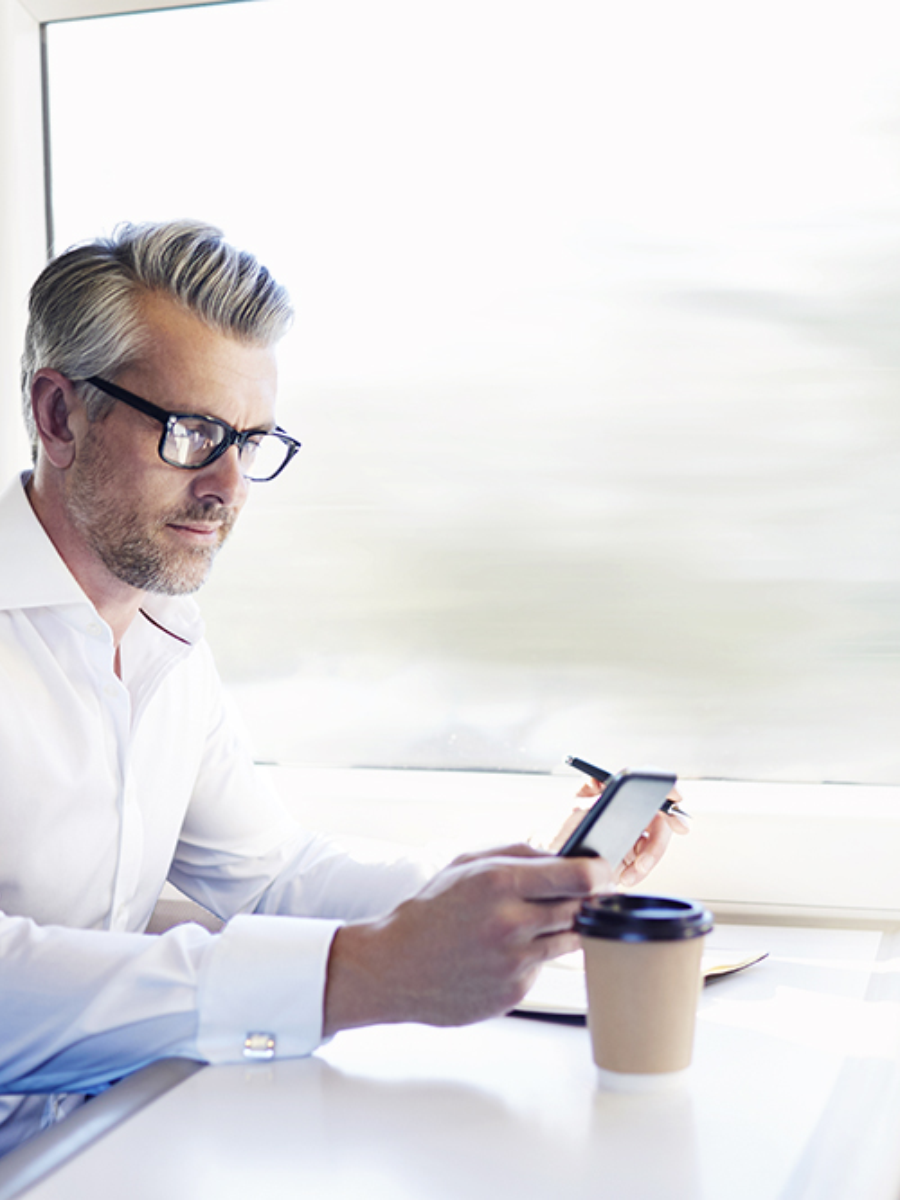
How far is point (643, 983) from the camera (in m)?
0.920
